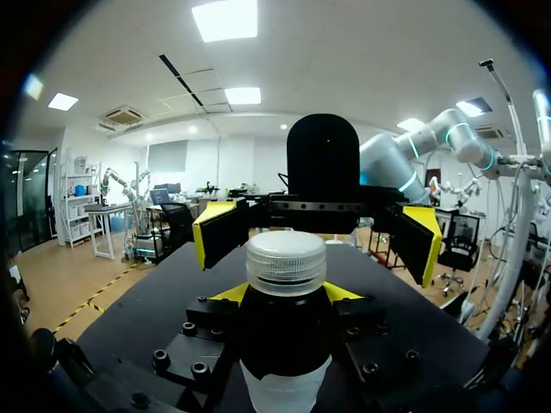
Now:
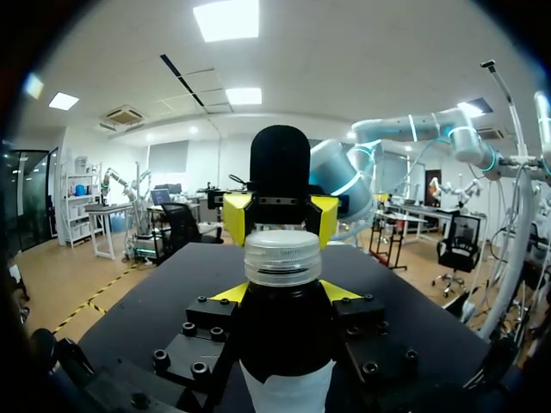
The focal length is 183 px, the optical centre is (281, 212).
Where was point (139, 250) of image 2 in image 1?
[139, 250]
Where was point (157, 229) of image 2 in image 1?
[156, 228]
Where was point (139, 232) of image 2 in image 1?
[138, 232]
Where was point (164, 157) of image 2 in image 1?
[163, 156]
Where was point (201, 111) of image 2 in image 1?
[199, 111]
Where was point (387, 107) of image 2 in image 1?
[386, 107]
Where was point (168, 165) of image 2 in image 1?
[167, 165]
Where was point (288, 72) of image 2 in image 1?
[287, 72]
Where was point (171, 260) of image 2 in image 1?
[170, 259]
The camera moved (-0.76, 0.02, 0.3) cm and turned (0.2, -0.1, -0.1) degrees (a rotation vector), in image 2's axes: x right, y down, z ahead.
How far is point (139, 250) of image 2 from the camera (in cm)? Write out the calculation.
Same point in image 1: (139, 250)
Lens distortion: too large to triangulate
Estimated depth ~ 190.4 cm
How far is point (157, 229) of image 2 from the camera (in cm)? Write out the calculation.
Same point in image 1: (156, 228)
Lens distortion: too large to triangulate
Estimated depth ~ 205.2 cm
